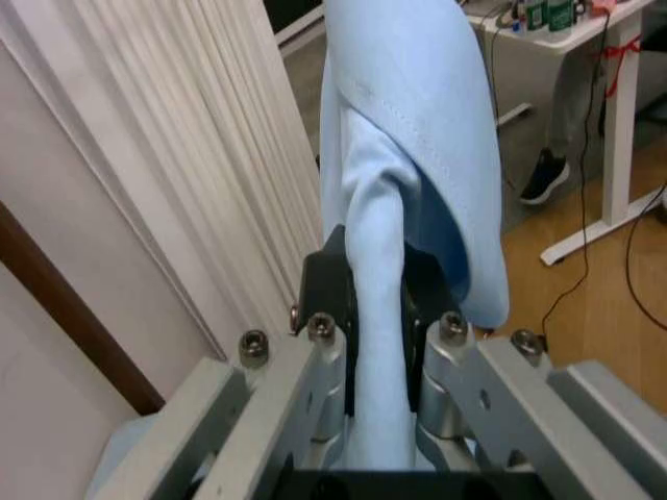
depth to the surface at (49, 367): 60.9 centimetres.
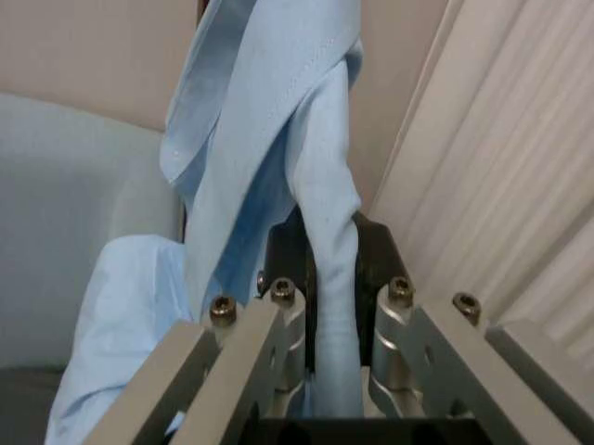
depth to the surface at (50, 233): 45.2 centimetres.
